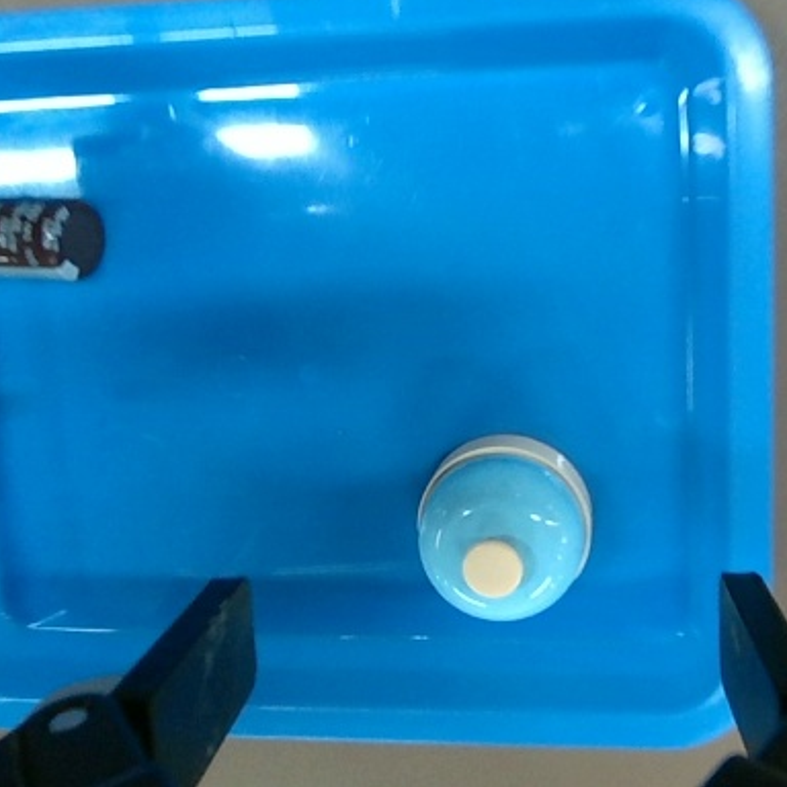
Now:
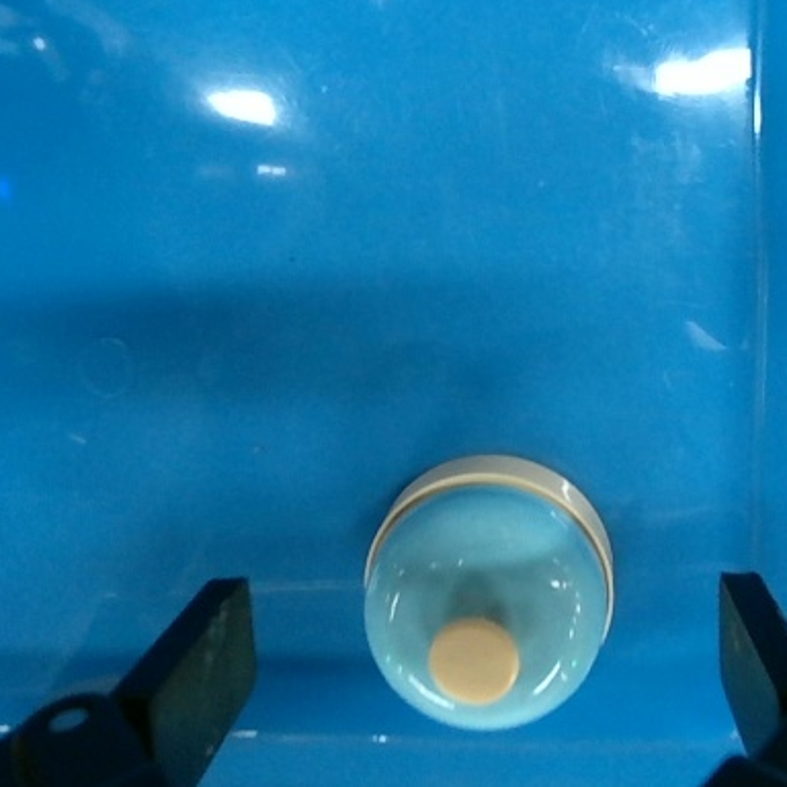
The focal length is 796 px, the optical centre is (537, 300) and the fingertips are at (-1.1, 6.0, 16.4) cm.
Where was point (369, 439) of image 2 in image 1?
[421, 423]
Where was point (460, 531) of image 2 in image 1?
[483, 485]
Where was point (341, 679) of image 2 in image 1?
[397, 594]
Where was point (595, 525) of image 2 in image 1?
[578, 484]
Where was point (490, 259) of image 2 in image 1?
[505, 292]
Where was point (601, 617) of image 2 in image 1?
[580, 546]
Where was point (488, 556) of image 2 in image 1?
[502, 502]
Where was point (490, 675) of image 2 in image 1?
[504, 578]
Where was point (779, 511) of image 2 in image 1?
[704, 470]
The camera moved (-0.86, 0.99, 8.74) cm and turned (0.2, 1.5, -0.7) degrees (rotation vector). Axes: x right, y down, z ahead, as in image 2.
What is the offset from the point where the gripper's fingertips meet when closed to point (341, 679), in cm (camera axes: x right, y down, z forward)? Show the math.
Same point in image 1: (397, 594)
Lens distortion: small
With the camera's turn undone = (397, 594) rotated by (-0.2, -1.5, 0.7) degrees = (372, 597)
Shift in y = 597 − 679 = -82 px
Pixels from centre = 597 − 300 = 297 px
Depth = (focal length × move down − pixels from centre × move ahead) ÷ shift = (796 × 0.99 − 297 × 8.74) ÷ (-82) = (788.04 − 2595.78) ÷ (-82) = -1807.74 ÷ (-82) = 22.0 cm
Right of the camera = (x − centre x) × depth ÷ focal length = (341 − 537) × 22.0 ÷ 796 = -5.4 cm
Down from the camera = (y − centre y) × depth ÷ focal length = (679 − 300) × 22.0 ÷ 796 = 10.5 cm
From the fingertips = (right, down, depth) − fingertips = (-5.4, 10.5, 22.0) − (-1.1, 6.0, 16.4) = (-4.3, 4.5, 5.6) cm
Between the fingers? no
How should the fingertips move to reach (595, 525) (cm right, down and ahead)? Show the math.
Same point in image 1: (578, 484)
Lens distortion: small
With the camera's turn undone = (578, 484) rotated by (-0.2, -1.5, 0.7) degrees = (555, 487)
Shift in x = 555 − 595 = -40 px
Pixels from centre = 555 − 537 = 18 px
Depth = (focal length × move right − pixels from centre × move ahead) ÷ shift = (796 × (-0.86) − 18 × 8.74) ÷ (-40) = (-684.56 − 157.32) ÷ (-40) = -841.88 ÷ (-40) = 21.0 cm
Right of the camera = (x − centre x) × depth ÷ focal length = (595 − 537) × 21.0 ÷ 796 = 1.5 cm
Down from the camera = (y − centre y) × depth ÷ focal length = (525 − 300) × 21.0 ÷ 796 = 5.9 cm
From the fingertips = (right, down, depth) − fingertips = (1.5, 5.9, 21.0) − (-1.1, 6.0, 16.4) = (2.6, -0.1, 4.6) cm
Between the fingers? no
